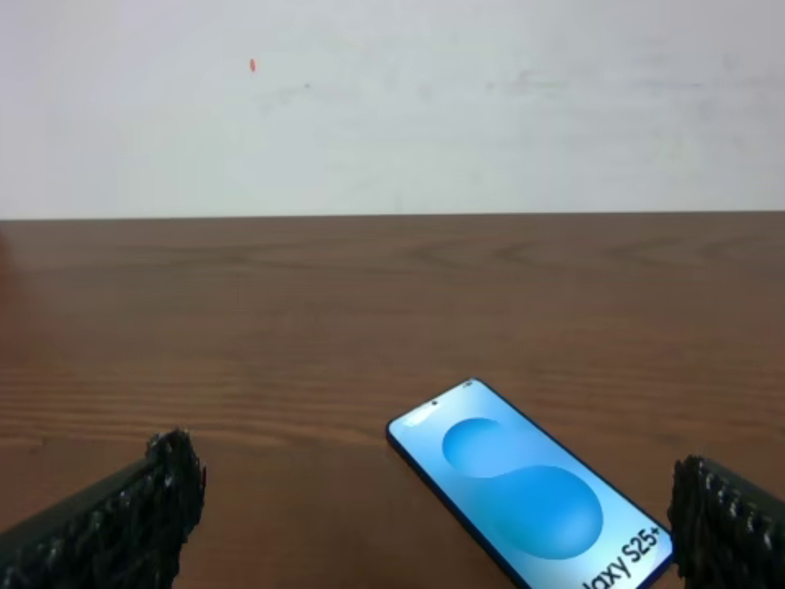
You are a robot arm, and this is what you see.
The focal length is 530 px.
From the end effector fingertips to the phone seen at 565,532 it is 19.4 centimeters.
